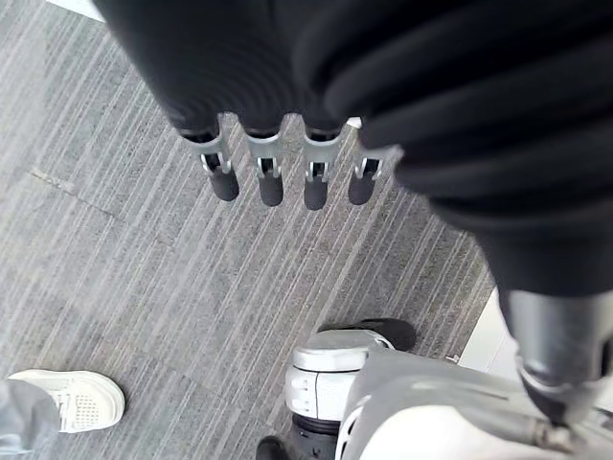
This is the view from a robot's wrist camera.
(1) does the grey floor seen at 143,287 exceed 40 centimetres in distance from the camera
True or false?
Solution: True.
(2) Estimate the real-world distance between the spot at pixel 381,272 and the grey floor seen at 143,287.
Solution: 51.7 centimetres.
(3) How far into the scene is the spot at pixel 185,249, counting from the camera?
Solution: 62.9 centimetres.
